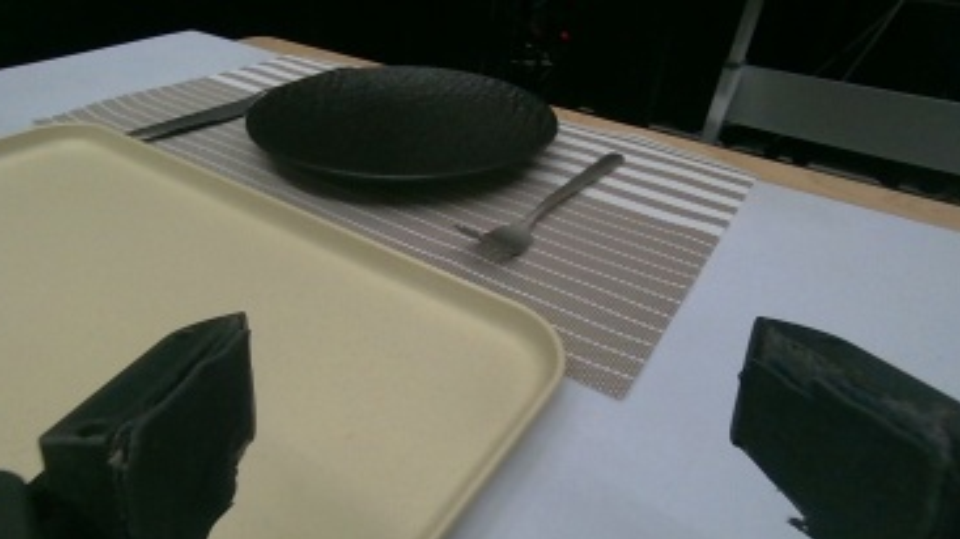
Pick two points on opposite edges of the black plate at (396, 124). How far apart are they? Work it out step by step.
True span: about 20.4 cm
Edge pixels: (247, 122), (555, 122)
Span in the image = 555 - 247 = 308 px
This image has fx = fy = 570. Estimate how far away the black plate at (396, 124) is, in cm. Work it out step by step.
Distance = focal length * true span / span in the image = 570 * 20.4 / 308 = 37.8 cm
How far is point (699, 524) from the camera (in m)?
0.18
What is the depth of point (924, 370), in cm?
23.8
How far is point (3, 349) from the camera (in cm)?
22.7
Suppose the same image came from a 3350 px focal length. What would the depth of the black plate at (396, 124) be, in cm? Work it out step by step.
Distance = focal length * true span / span in the image = 3350 * 20.4 / 308 = 221.9 cm
